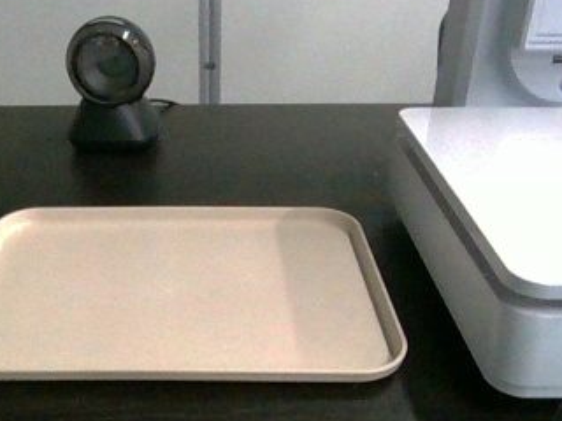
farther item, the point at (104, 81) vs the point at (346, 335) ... the point at (104, 81)
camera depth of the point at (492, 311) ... 40cm
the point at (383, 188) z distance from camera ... 68cm
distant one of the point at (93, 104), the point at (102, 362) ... the point at (93, 104)
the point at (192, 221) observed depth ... 60cm
